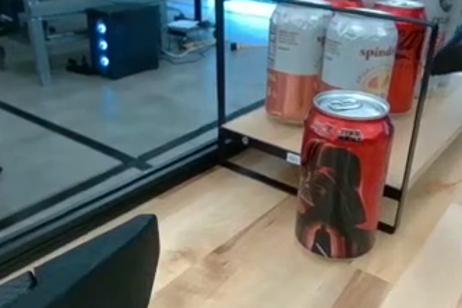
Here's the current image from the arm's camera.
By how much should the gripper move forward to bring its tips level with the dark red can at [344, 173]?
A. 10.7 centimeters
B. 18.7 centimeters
B.
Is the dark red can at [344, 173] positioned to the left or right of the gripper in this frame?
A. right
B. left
A.
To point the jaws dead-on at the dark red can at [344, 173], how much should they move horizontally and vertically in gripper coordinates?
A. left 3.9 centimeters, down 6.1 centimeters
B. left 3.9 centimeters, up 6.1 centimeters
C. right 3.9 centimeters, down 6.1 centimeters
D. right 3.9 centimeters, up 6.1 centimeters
C.
